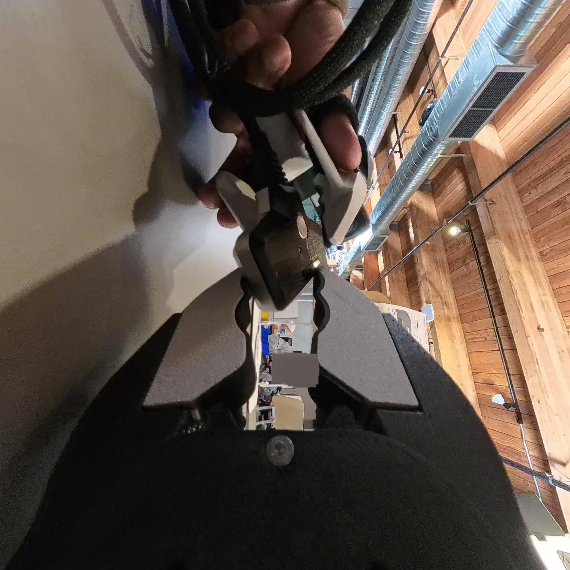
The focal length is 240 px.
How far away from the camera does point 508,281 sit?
2288mm

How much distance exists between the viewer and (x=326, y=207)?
132 mm

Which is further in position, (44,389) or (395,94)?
(395,94)

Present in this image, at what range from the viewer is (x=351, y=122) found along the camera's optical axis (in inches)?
5.28

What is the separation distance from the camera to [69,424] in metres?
0.072

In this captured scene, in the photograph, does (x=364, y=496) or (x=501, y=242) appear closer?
(x=364, y=496)

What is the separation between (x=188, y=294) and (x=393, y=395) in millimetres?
136

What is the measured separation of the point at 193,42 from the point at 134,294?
0.408 ft

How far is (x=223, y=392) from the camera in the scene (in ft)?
0.222

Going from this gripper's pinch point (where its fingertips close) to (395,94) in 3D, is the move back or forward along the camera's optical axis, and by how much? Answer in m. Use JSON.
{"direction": "forward", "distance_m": 4.131}

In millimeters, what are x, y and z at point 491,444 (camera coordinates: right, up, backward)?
(47, -36, -54)

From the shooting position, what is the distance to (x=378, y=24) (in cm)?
8.4

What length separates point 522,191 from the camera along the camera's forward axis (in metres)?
2.531

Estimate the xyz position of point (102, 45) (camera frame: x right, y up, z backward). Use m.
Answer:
(-0.064, 0.084, -0.084)

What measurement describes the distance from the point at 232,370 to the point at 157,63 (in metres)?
0.153

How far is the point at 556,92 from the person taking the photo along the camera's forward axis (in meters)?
2.168

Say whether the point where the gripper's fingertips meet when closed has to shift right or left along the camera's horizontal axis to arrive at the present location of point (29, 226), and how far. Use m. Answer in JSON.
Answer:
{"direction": "left", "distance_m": 0.063}

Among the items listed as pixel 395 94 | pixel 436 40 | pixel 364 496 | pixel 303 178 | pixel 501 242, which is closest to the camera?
pixel 364 496

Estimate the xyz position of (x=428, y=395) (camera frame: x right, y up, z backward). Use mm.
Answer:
(39, -30, -64)

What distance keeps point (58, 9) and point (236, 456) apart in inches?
4.94

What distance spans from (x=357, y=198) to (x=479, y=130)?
10.842 feet

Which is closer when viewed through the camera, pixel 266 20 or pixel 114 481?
pixel 114 481

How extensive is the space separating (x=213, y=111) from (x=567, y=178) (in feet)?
10.895

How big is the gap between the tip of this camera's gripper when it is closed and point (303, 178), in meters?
0.092

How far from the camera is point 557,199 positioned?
2197 millimetres

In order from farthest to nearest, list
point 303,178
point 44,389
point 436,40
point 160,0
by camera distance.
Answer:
point 436,40 → point 303,178 → point 160,0 → point 44,389

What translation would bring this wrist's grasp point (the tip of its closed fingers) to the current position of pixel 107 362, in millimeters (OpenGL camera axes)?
(-64, -37, 57)
